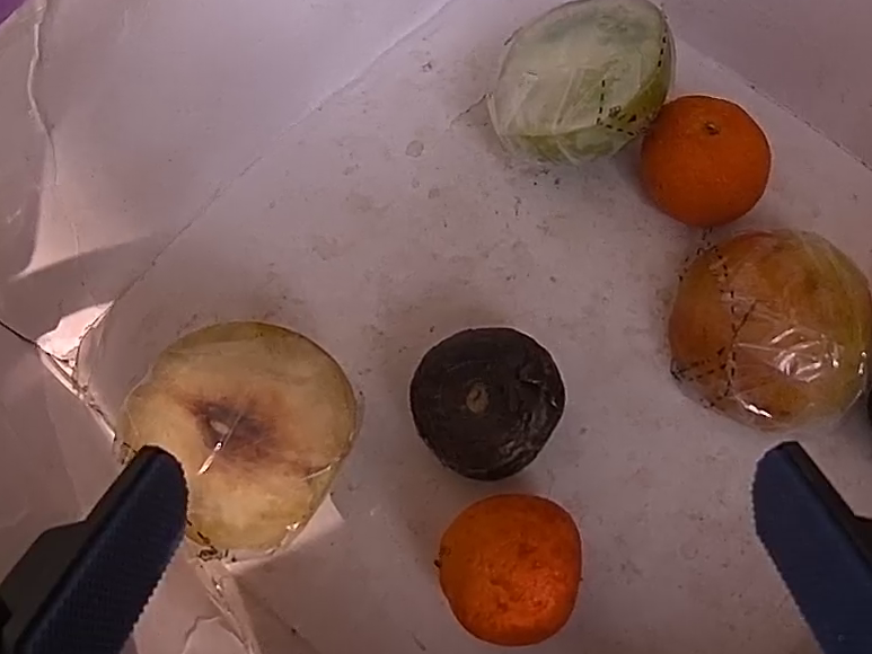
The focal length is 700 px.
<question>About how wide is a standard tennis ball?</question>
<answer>About 6.7 centimeters</answer>
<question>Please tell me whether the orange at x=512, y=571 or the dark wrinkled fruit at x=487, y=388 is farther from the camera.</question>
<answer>the dark wrinkled fruit</answer>
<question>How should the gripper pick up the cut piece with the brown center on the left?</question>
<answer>Grip it gently by its outer sides, without squeezing hard or tearing the plastic wrap.</answer>
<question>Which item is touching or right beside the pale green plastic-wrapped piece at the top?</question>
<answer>A small orange citrus fruit</answer>
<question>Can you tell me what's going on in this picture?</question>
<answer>A gripper with two dark blue fingers is held above a worn white surface with two small orange fruits, a dark round item and several pieces of produce wrapped in clear plastic.</answer>
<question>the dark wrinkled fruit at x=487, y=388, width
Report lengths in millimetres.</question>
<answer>38 mm</answer>
